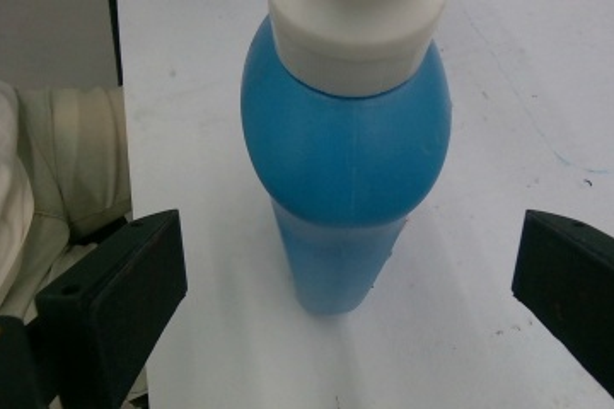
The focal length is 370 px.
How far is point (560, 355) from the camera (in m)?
0.22
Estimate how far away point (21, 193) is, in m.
0.35
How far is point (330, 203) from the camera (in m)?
0.08
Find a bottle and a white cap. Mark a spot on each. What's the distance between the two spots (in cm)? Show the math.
Bottle: pixel (347, 108), depth ≈ 6.9 cm
White cap: pixel (352, 43), depth ≈ 5.6 cm
Gap in the image plane ≈ 0.7 cm
Depth gap = 6.9 - 5.6 = 1.3 cm
Distance = √(gap in the image plane² + depth gap²) = √(0.7² + 1.3²) = 1.5 cm
